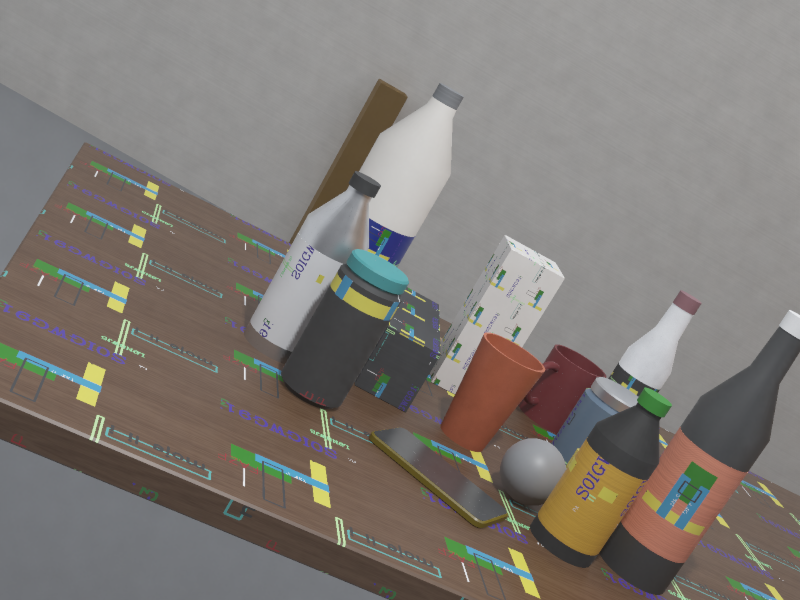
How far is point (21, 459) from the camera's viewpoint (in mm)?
2231

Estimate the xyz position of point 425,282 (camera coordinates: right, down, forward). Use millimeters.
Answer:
(102, -70, 4645)

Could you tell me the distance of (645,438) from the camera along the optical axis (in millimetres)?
1064

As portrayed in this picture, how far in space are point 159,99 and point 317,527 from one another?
12.777 ft

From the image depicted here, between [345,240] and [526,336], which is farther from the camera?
[526,336]

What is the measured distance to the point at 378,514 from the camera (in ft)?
3.17

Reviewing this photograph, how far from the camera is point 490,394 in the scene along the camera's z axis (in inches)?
47.21

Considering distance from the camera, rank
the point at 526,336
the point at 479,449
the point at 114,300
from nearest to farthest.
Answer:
the point at 114,300 → the point at 479,449 → the point at 526,336

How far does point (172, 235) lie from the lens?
4.438 ft

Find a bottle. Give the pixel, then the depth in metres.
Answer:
(602, 482), 1.066 metres

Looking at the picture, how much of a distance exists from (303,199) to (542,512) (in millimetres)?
3588

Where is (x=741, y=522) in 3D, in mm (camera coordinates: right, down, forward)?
(451, 294, 1525)

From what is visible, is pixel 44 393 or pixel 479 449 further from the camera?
pixel 479 449

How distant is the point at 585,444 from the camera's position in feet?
3.57

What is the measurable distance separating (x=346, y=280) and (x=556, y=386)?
447 millimetres

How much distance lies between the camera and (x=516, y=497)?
3.752 ft

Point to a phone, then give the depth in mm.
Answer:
(439, 477), 1087 mm

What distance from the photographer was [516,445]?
1.15 meters

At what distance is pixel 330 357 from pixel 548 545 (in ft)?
0.89
